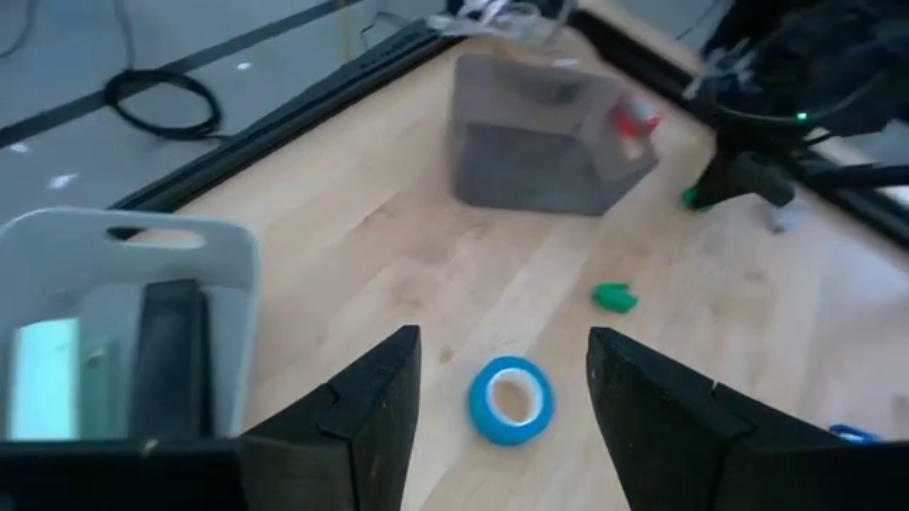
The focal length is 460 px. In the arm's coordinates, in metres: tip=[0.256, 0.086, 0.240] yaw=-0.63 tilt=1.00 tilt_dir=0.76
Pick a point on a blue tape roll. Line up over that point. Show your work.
Blue tape roll: at (513, 400)
Where the gripper would land: (375, 501)
Offset right in the image: about 0.100 m
Offset up in the image: about 0.074 m
Image right, in the arm's axes = (cos(yaw), sin(yaw)) = (cos(-0.63), sin(-0.63)) = (0.808, -0.589)
Image up, in the arm's axes = (-sin(yaw), cos(yaw)) = (0.589, 0.808)
Move = offset right * image right + offset up * image up = 0.100 * (0.808, -0.589) + 0.074 * (0.589, 0.808) = (0.124, 0.001) m
New position = tip + move = (0.256, 0.086) + (0.124, 0.001) = (0.380, 0.087) m
Distance to move = sqrt(0.124^2 + 0.001^2) = 0.124 m
Lined up to begin with (within 0.02 m)? 0.124 >= 0.02, so no
